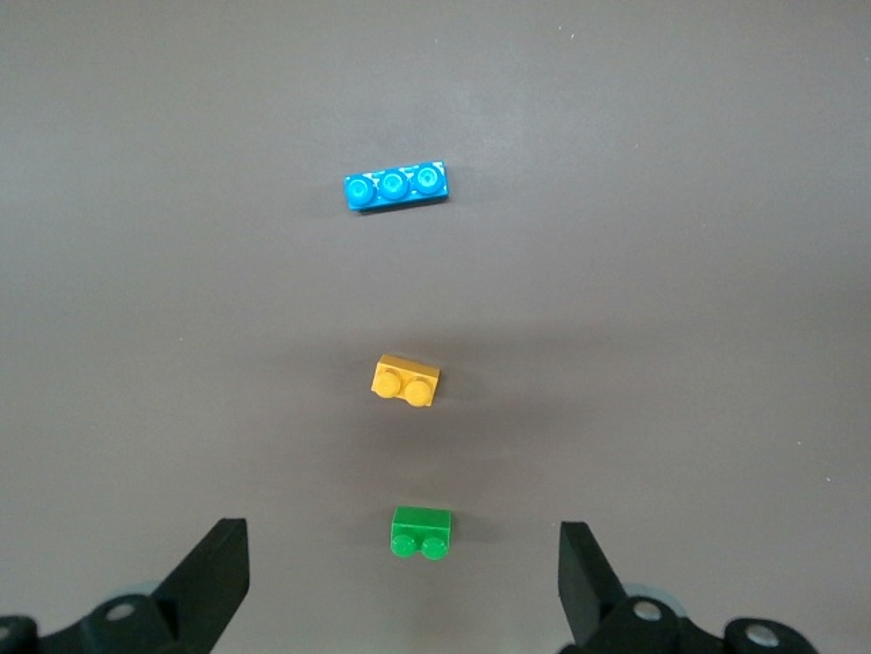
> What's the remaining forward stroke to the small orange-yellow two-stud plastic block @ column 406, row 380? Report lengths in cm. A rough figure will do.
36 centimeters along the approach axis.
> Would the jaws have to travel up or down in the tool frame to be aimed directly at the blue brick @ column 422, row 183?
In the tool frame, the vertical direction toward the blue brick @ column 422, row 183 is up.
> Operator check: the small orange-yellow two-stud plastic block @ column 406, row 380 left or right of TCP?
Left!
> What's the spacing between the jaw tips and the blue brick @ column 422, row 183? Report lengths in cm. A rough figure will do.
Roughly 37 centimeters.
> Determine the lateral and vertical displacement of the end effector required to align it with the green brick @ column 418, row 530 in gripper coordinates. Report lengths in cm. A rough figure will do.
Move the gripper 1 centimeter left and 18 centimeters down.
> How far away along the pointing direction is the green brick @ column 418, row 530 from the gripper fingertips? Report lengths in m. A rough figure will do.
0.38 meters.
